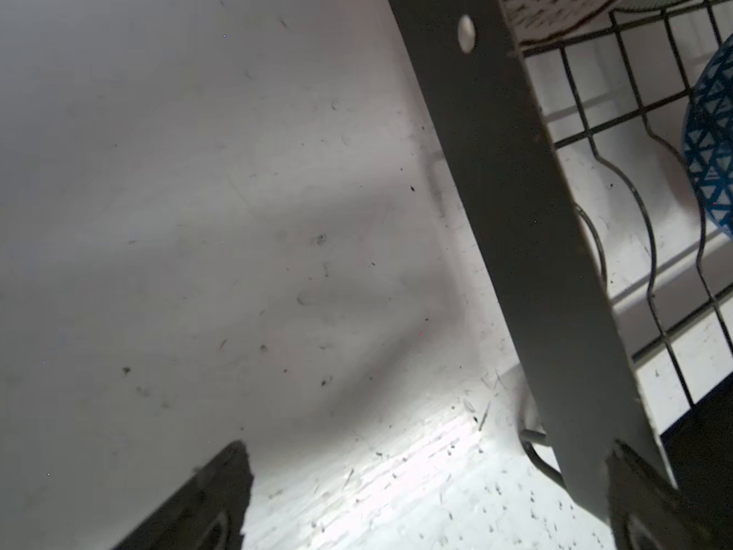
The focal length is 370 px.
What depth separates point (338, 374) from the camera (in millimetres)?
143

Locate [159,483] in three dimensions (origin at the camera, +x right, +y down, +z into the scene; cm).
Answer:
(-6.3, 6.0, 13.2)

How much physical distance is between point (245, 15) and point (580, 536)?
24.2cm

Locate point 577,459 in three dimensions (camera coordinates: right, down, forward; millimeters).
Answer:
(66, 53, 110)

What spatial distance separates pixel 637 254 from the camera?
0.526 feet

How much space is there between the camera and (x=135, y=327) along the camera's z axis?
0.433 ft

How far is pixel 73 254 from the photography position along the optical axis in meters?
0.13

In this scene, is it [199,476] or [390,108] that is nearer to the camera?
[199,476]

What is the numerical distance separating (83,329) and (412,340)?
0.11 metres

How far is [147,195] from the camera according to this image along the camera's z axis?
13.3 centimetres

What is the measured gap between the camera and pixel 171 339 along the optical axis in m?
0.13

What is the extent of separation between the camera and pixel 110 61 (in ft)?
0.43

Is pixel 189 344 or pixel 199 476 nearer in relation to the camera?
pixel 199 476

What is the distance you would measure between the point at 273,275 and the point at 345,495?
0.08m

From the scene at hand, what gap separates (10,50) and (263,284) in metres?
0.10

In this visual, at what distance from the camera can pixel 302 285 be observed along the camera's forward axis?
0.461 ft

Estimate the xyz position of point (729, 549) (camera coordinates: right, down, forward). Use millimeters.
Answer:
(61, 43, 56)

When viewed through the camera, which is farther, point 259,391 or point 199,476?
point 259,391

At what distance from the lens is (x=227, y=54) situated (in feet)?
0.45

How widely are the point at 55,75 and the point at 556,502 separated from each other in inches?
9.31

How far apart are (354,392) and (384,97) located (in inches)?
4.25
